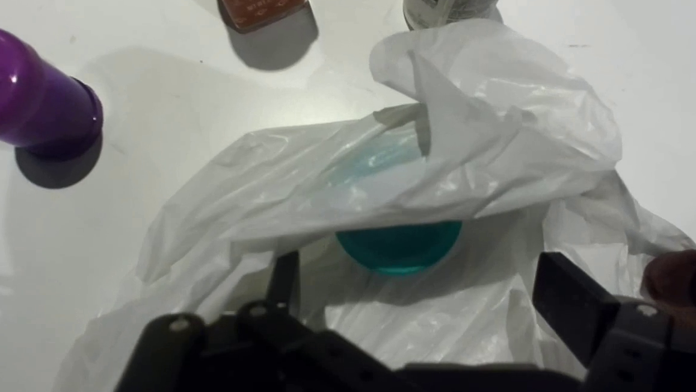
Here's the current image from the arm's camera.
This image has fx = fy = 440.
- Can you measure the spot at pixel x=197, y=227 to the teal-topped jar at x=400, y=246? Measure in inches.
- Approximately 3.5in.
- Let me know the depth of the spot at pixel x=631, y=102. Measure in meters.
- About 0.232m.
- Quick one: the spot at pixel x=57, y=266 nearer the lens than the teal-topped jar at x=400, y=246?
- No
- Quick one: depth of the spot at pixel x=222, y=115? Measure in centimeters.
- Estimated at 23.2cm.
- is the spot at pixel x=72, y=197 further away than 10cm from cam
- Yes
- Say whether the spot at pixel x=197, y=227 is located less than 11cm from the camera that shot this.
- No
